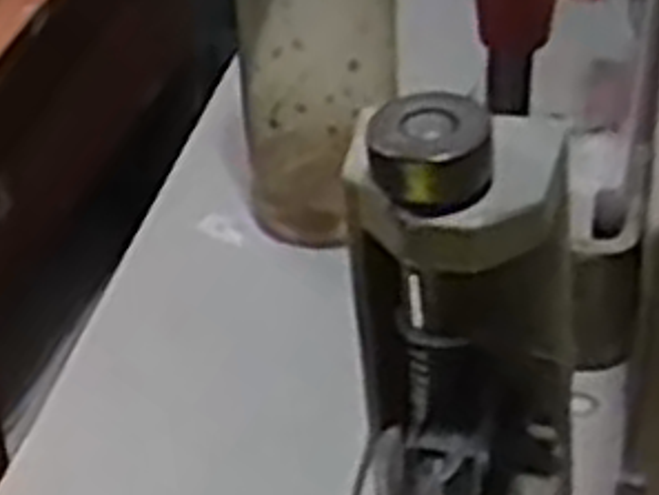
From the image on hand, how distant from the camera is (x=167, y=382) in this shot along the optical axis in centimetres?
63.3

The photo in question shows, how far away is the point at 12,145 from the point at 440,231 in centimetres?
116.2

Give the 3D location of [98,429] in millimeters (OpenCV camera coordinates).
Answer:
(-94, 74, 600)

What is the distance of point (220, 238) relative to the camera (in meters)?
0.733

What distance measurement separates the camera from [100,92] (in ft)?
4.399

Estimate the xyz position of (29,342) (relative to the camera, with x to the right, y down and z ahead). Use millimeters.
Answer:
(-296, 95, 1449)

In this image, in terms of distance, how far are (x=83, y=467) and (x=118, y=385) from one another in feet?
0.157

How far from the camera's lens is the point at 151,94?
1.336 m

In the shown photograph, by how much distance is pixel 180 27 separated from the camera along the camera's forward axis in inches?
50.59

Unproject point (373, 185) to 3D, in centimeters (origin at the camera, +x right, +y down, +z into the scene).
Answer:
(0.8, -1.2, 28.0)

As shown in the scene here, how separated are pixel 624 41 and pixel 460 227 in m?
0.692

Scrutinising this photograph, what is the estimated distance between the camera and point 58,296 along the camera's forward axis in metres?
1.481

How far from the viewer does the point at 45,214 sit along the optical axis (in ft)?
4.684

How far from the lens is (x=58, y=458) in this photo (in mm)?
582

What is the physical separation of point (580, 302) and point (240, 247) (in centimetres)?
41.5

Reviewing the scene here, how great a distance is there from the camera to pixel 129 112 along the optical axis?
1.355 metres

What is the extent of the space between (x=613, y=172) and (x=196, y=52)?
2.192ft
